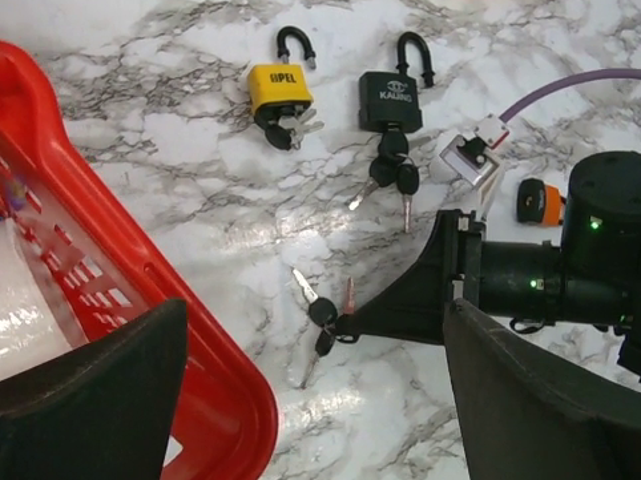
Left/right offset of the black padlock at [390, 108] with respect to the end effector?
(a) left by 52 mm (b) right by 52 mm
b
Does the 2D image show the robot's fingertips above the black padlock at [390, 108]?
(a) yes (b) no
b
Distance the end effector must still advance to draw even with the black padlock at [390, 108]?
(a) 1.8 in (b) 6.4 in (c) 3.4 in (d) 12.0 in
d
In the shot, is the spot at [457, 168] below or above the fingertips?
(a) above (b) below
a
